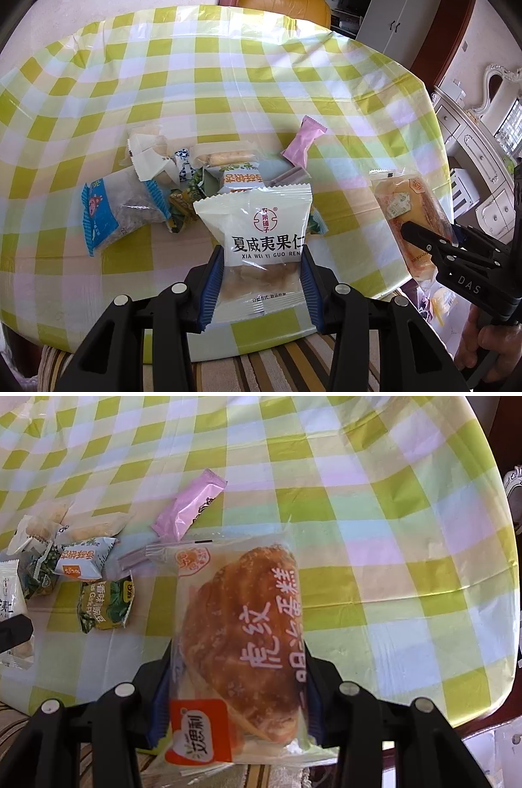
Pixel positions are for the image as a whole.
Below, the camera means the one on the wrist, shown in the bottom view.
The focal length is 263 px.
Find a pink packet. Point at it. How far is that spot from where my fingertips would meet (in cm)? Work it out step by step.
Where the fingertips would meet: pixel (240, 647), depth ≈ 12.9 cm
Pink packet: pixel (190, 504), depth ≈ 24.1 cm
Forward = object depth - fingertip depth = 24.1 - 12.9 = 11.2 cm
Right of the fingertips ≈ -4.6 cm
Down from the fingertips ≈ -10.3 cm
Straight-line distance = √(forward² + right² + down²) = √(11.2² + (-4.6)² + (-10.3)²) = 15.9 cm
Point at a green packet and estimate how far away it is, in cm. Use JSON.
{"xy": [107, 607], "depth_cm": 18.6}
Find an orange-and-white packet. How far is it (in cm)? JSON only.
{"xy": [82, 562], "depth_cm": 20.6}
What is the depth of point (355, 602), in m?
0.190
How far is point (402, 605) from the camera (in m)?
0.182
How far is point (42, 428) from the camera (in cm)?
41.9
